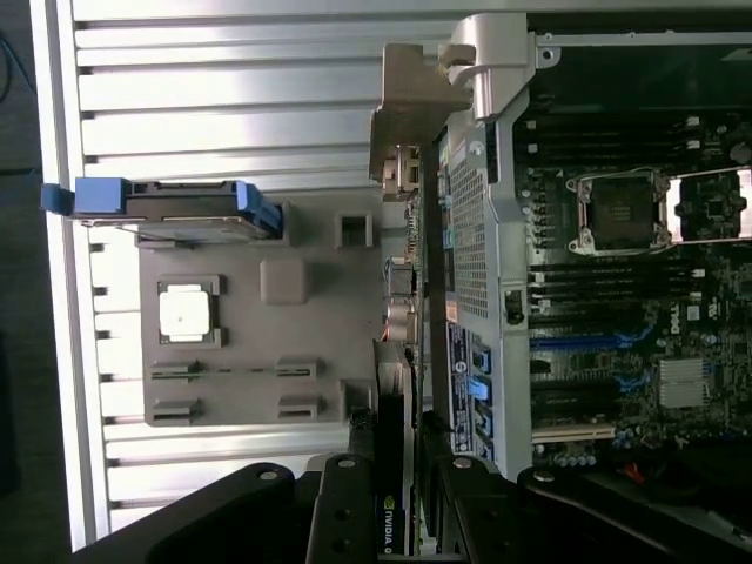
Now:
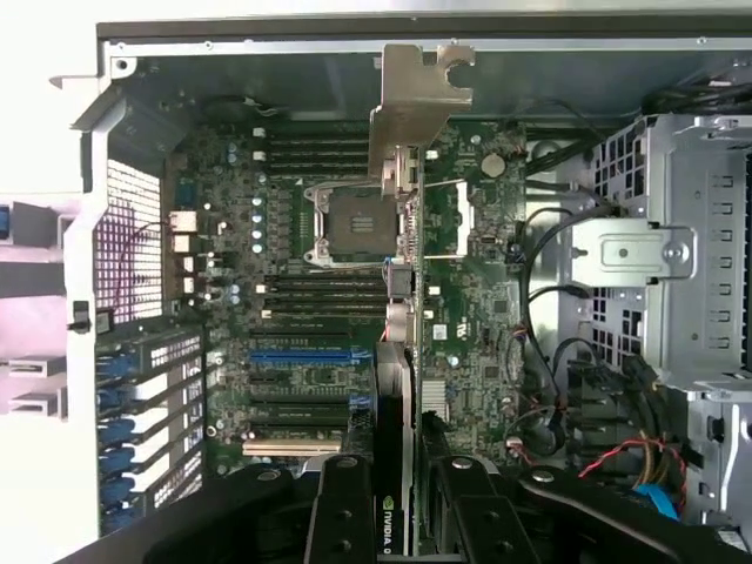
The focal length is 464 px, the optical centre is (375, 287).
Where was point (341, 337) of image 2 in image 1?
[604, 323]
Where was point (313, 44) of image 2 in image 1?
[731, 34]
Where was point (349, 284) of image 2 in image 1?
[610, 272]
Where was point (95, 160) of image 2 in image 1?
[500, 150]
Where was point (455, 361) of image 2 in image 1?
[713, 339]
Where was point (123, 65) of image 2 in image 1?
[547, 55]
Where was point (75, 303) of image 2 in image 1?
[511, 293]
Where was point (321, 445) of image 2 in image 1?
[594, 428]
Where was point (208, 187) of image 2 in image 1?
hidden
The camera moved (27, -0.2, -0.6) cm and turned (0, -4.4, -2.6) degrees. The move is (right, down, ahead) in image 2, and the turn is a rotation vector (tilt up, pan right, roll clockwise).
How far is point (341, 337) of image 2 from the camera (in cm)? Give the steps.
Same point in image 1: (604, 323)
Lens distortion: small
With the camera's turn undone = (604, 323) rotated by (0, 4.4, 2.6) degrees = (648, 336)
Disparity in x = 648 - 341 = 307 px
Pixels from centre = 648 - 375 = 273 px
Depth = (focal length × move right - pixels from centre × move ahead) / disparity = (464 × 27 - 273 × (-0.6)) / 307 = (12528 - (-163.8)) / 307 = 12691.8 / 307 = 41.3 cm
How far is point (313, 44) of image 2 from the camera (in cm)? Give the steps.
Same point in image 1: (731, 34)
Lens distortion: small
With the camera's turn undone = (731, 34) rotated by (0, 4.4, 2.6) degrees = (804, 35)
Disparity in x = 804 - 313 = 491 px
Pixels from centre = 804 - 375 = 429 px
Depth = (focal length × move right - pixels from centre × move ahead) / disparity = (464 × 27 - 429 × (-0.6)) / 491 = (12528 - (-257.4)) / 491 = 12785.4 / 491 = 26.0 cm
